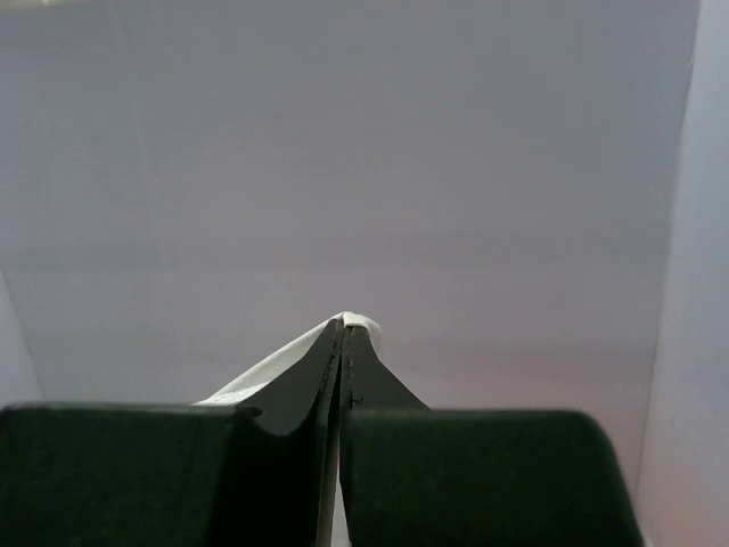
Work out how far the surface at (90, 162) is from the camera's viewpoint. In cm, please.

77 cm

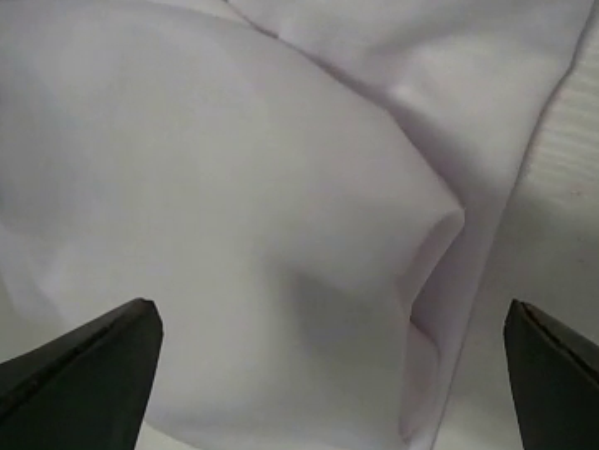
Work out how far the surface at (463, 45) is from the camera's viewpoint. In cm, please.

19 cm

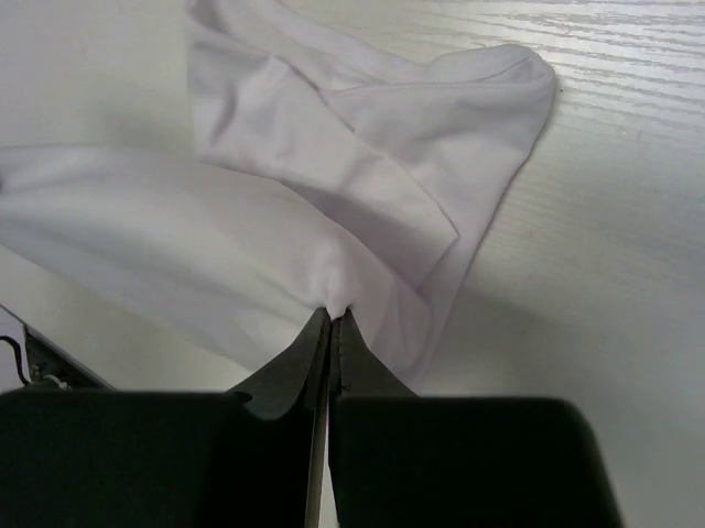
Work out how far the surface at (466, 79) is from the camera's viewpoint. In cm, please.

21 cm

